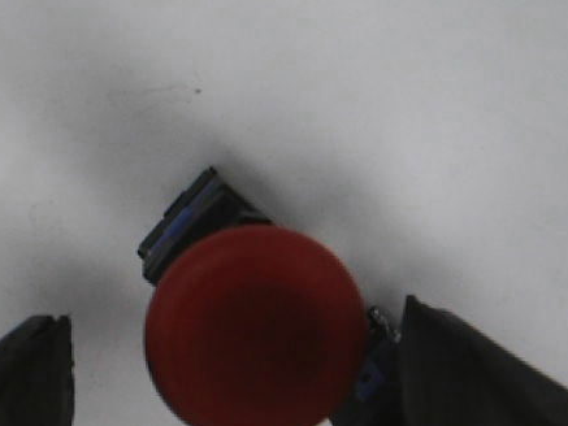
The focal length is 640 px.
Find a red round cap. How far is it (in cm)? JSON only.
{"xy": [255, 327], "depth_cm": 10.7}
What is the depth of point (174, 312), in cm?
10.7
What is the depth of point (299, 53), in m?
0.175
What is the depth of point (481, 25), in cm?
17.9
